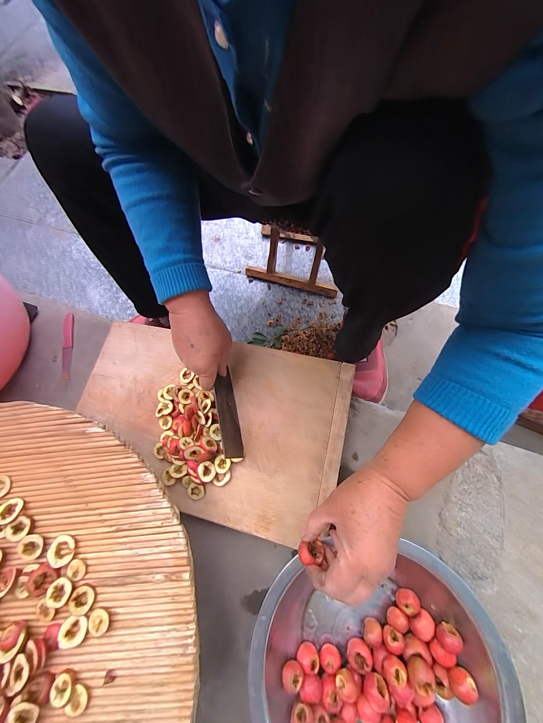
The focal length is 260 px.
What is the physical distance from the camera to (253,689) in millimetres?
281

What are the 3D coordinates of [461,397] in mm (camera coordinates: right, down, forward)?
(184, 35, 247)

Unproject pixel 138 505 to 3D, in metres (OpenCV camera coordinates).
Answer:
(-0.158, 0.172, 0.304)

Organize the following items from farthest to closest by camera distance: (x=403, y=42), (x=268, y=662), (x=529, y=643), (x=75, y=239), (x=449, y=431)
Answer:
(x=75, y=239)
(x=529, y=643)
(x=268, y=662)
(x=449, y=431)
(x=403, y=42)

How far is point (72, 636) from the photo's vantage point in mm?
263

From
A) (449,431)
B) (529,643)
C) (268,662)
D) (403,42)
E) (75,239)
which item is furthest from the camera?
(75,239)

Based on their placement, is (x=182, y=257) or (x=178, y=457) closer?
(x=182, y=257)

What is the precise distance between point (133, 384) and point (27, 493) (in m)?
0.20

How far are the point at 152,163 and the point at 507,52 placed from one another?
1.028ft

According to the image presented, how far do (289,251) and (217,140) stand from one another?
56.7 centimetres

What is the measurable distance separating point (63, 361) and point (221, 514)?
0.45 m

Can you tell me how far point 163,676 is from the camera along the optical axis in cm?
25.1

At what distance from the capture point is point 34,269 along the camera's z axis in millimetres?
897

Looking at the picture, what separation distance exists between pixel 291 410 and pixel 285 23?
15.03 inches

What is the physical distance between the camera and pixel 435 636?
315 millimetres

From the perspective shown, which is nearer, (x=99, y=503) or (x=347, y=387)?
(x=99, y=503)

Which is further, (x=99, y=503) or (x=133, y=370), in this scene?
(x=133, y=370)

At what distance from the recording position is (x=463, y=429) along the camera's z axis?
0.24 m

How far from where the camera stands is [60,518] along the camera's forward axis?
0.31m

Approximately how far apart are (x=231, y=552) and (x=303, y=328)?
0.51 metres

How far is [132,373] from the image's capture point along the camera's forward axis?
1.528 feet

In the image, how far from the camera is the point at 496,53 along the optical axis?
11.1cm

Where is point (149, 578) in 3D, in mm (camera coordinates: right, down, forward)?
(-133, 237, 279)
